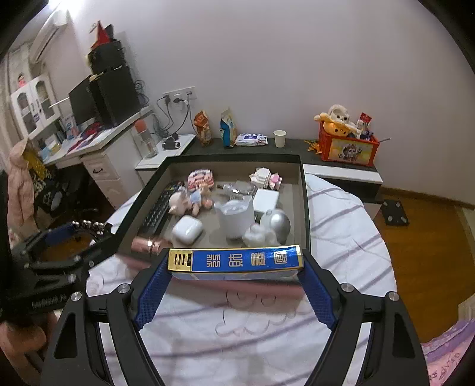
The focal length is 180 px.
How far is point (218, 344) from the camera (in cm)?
17.3
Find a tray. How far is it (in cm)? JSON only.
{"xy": [302, 194], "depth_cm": 26.1}
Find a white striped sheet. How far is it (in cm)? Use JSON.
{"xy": [341, 226], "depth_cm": 25.8}
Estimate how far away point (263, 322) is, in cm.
18.7
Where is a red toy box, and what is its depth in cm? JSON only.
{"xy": [349, 150], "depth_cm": 79.9}
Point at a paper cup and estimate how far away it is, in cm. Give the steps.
Position in the image: (280, 138)
Edge pixels: (279, 129), (279, 148)
Size in the image = 148 − 129 = 19 px
True size ≈ 10.9 cm
Distance from the camera = focal length × true size ÷ size in the image = 180 × 10.9 ÷ 19 = 103.3 cm
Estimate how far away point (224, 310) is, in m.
0.204
